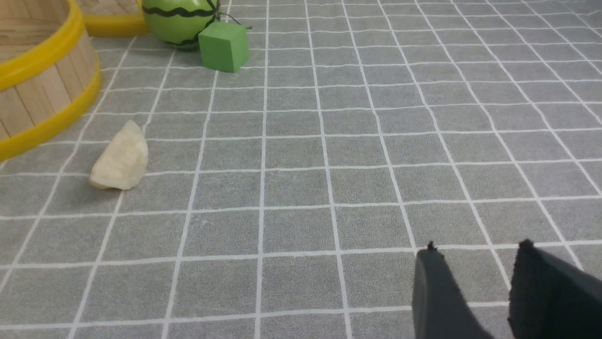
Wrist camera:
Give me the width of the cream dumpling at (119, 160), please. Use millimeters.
32 mm wide.

